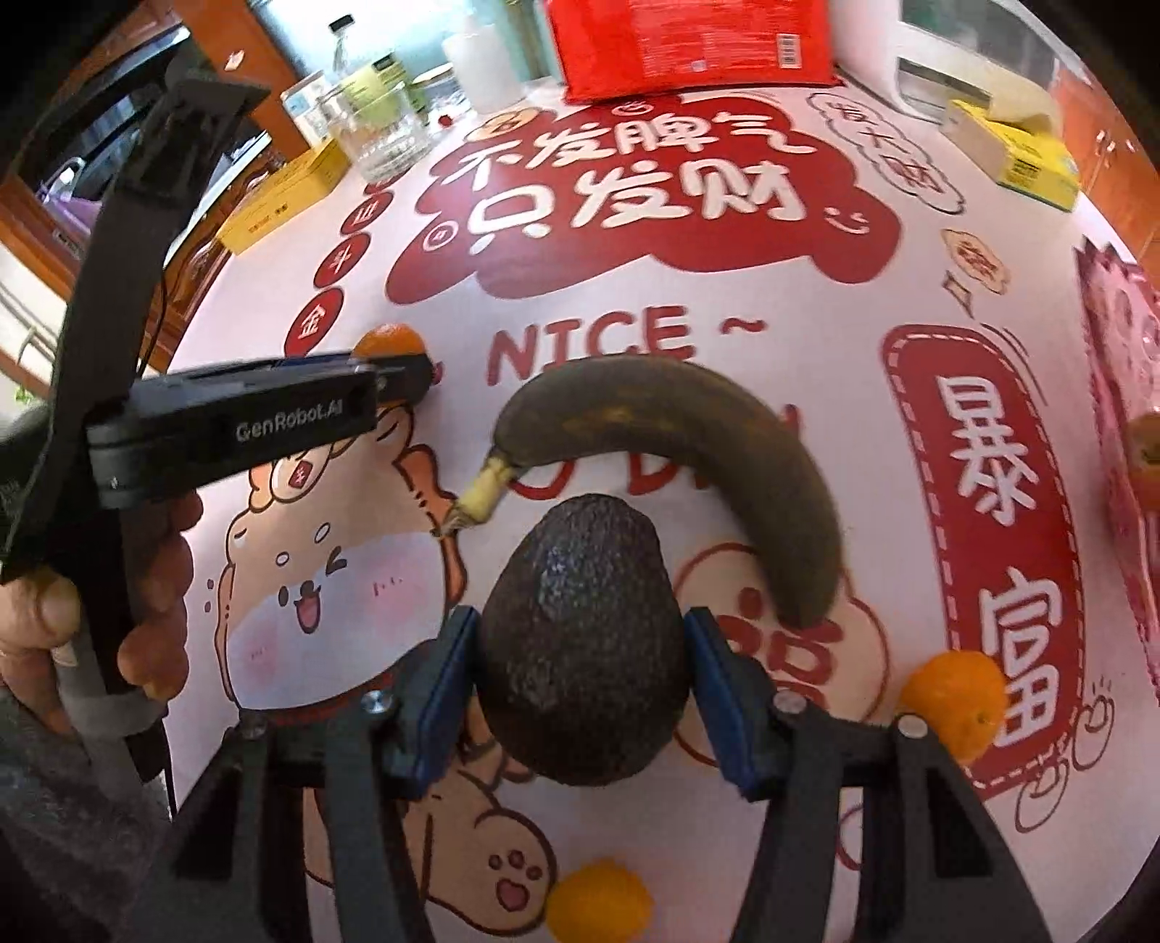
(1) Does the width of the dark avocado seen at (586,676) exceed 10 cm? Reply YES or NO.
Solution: NO
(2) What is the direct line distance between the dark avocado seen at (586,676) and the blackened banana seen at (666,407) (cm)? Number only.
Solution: 8.7
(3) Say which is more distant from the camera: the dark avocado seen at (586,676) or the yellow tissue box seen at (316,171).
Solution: yellow tissue box
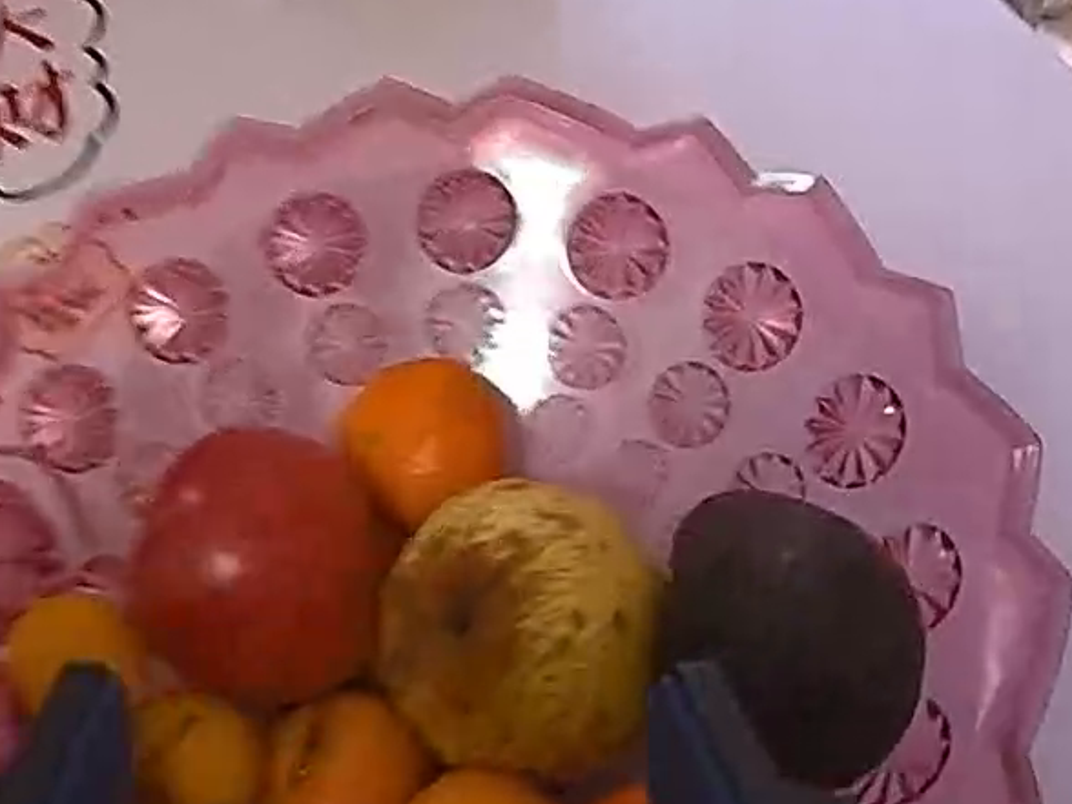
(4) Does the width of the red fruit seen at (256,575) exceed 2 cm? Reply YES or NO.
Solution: YES
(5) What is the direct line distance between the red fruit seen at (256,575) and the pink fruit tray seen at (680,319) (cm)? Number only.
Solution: 13.8
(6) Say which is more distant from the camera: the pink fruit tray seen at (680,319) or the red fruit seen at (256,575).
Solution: pink fruit tray
